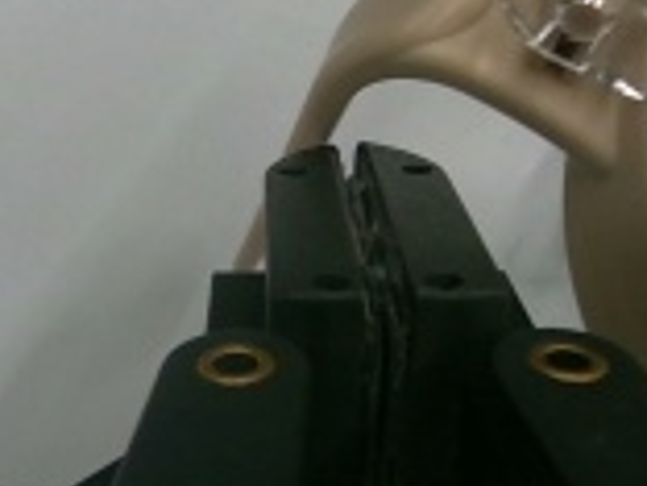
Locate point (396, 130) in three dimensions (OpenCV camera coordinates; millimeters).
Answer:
(15, -24, 191)

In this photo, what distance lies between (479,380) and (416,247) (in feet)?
0.058

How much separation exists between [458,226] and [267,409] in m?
0.036

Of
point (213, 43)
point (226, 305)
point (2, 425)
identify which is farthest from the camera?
point (213, 43)

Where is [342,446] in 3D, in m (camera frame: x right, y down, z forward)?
(0.002, 0.019, 0.085)

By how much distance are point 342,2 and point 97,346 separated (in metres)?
0.097

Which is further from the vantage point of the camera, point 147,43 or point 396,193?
point 147,43

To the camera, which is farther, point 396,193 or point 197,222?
point 197,222

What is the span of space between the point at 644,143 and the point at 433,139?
0.265ft

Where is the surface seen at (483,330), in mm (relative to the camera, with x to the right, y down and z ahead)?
(15, 8, 85)

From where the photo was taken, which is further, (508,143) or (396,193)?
(508,143)

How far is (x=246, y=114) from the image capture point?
0.184 meters

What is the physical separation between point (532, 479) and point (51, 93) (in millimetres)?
137

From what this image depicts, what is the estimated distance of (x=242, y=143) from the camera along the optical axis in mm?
181

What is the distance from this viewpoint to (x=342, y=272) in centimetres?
9.0

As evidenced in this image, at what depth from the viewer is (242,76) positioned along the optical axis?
0.189 meters

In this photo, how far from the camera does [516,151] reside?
19.5cm

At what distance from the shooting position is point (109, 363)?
0.155 meters

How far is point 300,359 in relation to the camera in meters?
0.078

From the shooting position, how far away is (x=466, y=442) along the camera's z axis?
0.085m

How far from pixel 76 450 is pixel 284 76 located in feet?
0.289

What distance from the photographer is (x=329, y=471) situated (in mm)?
85

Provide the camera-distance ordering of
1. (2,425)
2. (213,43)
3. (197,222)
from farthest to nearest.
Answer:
(213,43), (197,222), (2,425)
